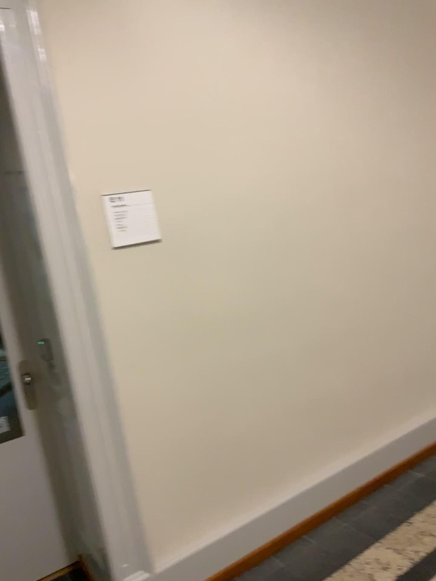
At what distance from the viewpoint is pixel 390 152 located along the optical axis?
9.04 feet

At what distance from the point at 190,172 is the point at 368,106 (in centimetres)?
121

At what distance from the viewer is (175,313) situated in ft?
6.72

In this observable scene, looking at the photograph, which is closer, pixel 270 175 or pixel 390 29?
pixel 270 175

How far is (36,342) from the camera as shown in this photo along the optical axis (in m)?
2.34

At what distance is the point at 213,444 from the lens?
2139 millimetres

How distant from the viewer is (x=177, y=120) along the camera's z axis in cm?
207

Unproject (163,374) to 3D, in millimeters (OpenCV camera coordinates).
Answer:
(-223, 378, 2014)

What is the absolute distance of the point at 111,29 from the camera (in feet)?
6.24

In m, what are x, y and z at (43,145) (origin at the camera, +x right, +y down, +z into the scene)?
(-0.64, -0.51, 1.77)

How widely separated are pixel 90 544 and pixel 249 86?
2.35 metres

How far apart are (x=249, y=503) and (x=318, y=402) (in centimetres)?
59

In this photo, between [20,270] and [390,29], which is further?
[390,29]

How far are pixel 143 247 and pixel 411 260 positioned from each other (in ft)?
5.51

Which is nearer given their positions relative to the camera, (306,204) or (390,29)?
(306,204)

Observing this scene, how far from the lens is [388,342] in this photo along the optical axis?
2723mm

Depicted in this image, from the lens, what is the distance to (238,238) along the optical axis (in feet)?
7.27

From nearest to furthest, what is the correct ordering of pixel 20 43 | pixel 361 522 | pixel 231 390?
pixel 20 43 → pixel 231 390 → pixel 361 522

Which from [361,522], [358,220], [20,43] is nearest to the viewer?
[20,43]

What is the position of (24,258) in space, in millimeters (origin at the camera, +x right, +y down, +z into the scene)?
(-909, -120, 2283)

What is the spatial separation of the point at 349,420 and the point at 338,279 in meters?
0.75

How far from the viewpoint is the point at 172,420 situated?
2033 millimetres

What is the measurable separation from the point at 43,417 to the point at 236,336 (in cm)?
107
